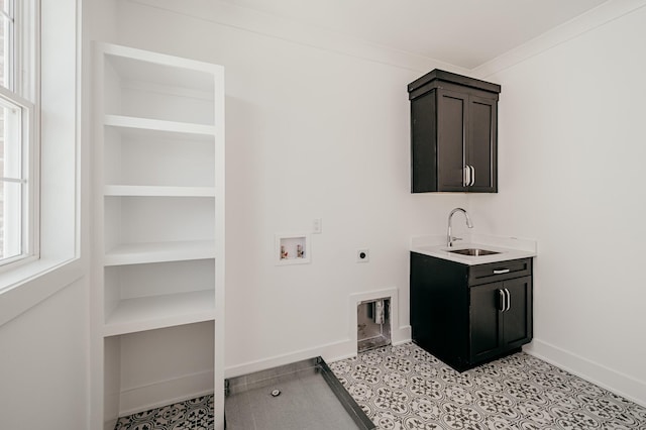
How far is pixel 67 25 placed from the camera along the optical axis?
3.93ft

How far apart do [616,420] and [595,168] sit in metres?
1.58

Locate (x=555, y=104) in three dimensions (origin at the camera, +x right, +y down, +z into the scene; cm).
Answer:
(182, -86, 221)

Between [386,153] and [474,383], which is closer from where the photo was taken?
[474,383]

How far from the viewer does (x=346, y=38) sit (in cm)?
228

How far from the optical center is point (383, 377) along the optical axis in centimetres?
208

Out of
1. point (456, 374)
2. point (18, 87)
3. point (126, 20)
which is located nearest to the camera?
point (18, 87)

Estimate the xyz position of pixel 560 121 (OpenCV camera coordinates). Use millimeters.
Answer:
(1835, -721, 2182)

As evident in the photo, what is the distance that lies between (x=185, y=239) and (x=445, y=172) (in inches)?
80.9

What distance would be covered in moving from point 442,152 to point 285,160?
1291 mm

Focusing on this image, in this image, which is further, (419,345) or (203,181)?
(419,345)

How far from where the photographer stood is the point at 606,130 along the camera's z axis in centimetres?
194

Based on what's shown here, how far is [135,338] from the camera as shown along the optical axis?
5.84 ft

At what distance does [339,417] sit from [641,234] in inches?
86.7

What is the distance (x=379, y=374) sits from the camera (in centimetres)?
211

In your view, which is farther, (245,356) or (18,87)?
(245,356)

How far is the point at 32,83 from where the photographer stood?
1.14m

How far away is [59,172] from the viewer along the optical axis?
1205 mm

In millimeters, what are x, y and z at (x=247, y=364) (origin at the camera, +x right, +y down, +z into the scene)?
(-537, 1070, 2018)

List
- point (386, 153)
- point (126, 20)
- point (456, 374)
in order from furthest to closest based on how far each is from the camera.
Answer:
1. point (386, 153)
2. point (456, 374)
3. point (126, 20)

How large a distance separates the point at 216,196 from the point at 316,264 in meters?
0.98

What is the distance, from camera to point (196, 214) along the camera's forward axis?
1.90 meters

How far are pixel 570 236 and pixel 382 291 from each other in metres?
1.49
